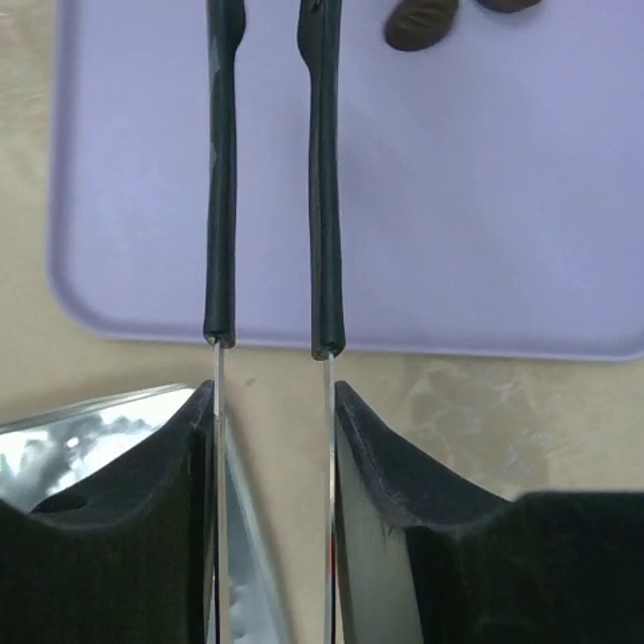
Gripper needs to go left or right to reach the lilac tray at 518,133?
Right
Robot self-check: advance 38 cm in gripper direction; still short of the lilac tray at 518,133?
No
